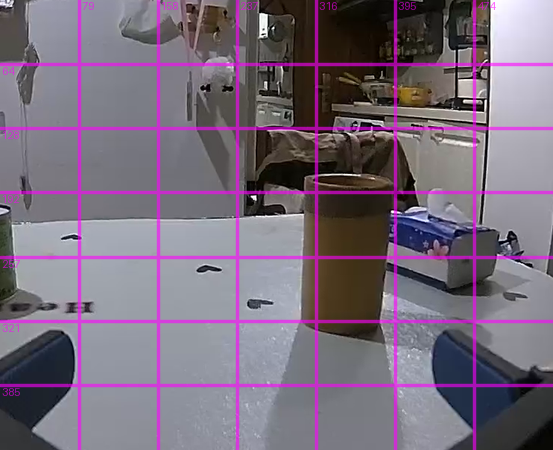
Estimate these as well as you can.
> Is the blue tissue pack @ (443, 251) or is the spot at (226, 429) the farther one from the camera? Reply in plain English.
Of the blue tissue pack @ (443, 251) and the spot at (226, 429), the more distant from the viewpoint is the blue tissue pack @ (443, 251).
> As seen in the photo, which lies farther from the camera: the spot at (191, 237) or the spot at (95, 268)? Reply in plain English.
From the camera's viewpoint, the farther of the spot at (191, 237) and the spot at (95, 268) is the spot at (191, 237).
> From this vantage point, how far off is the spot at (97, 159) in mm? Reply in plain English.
The depth of the spot at (97, 159) is 1367 millimetres.
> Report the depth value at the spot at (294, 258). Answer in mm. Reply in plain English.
By my estimate, the spot at (294, 258) is 654 millimetres from the camera.
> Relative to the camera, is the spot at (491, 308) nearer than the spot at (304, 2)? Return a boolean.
True
